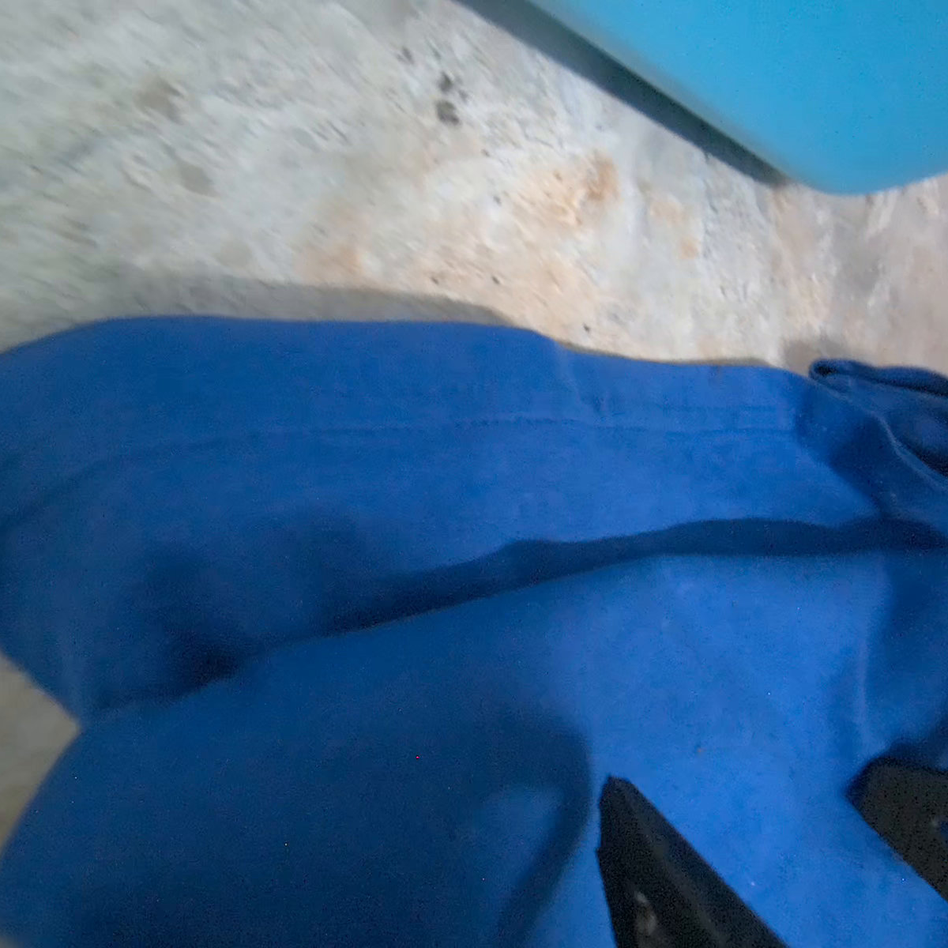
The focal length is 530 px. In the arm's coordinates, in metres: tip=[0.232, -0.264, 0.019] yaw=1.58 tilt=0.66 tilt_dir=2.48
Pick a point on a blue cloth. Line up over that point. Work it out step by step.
Blue cloth: at (387, 581)
Spot straight below the gripper: (391, 767)
Gap right in the image ≈ -0.004 m
Gap up in the image ≈ 0.036 m
Image right, in the arm's axes = (cos(yaw), sin(yaw)) = (cos(1.58), sin(1.58)) = (-0.009, 1.000)
Image up, in the arm's axes = (-sin(yaw), cos(yaw)) = (-1.000, -0.009)
Move = gap right × image right + gap up × image up = -0.004 × (-0.009, 1.000) + 0.036 × (-1.000, -0.009) = (-0.036, -0.004) m
Goal = tip + move = (0.232, -0.264) + (-0.036, -0.004) = (0.196, -0.268) m
Distance to move = √((-0.036)² + (-0.004)²) = 0.036 m
Lined up already (within 0.02 m)? 0.036 ≥ 0.02, so no
